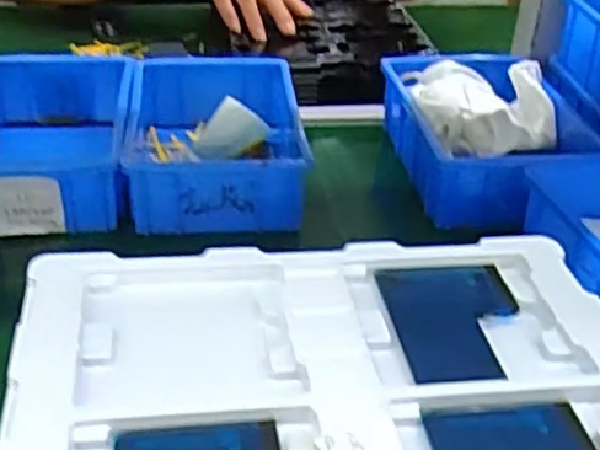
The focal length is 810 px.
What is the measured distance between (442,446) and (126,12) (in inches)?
30.05

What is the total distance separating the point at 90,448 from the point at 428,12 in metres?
0.926

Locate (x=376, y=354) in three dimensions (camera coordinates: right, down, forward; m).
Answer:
(0.035, 0.060, 0.378)

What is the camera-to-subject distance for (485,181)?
1.978 ft

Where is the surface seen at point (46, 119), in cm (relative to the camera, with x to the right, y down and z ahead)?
(-23.6, -9.8, 74.9)

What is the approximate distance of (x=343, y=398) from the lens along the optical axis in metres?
0.347

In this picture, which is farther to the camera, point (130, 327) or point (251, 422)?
point (130, 327)

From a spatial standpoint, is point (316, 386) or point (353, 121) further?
point (353, 121)

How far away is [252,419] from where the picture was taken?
0.347 metres

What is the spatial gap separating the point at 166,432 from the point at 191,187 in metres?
0.267

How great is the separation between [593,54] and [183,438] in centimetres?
52.0

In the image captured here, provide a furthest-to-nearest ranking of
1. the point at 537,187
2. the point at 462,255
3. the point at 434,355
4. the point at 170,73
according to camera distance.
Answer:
the point at 170,73, the point at 537,187, the point at 462,255, the point at 434,355

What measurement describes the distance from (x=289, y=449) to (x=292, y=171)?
0.292 metres

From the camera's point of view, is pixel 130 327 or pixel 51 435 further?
pixel 130 327

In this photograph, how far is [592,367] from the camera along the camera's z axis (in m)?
0.376

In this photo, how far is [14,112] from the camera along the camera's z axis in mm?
740

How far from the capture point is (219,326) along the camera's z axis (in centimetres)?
40.0

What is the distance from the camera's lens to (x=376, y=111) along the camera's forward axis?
77.9 centimetres

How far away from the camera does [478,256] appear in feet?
1.477

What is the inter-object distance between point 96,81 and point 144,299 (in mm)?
385

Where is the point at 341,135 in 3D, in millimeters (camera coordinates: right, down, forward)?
(40, -86, 789)

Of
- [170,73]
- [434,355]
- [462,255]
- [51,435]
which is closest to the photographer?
[51,435]

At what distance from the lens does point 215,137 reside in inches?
26.24
